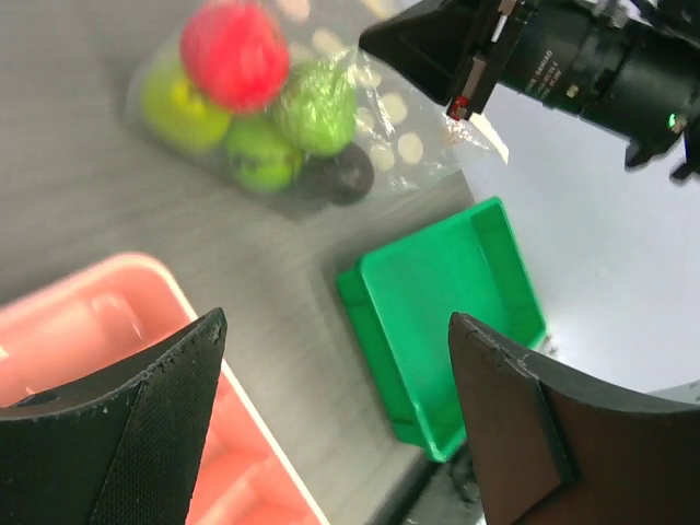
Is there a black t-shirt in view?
nope

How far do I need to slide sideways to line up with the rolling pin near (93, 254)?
not found

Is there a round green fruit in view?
yep

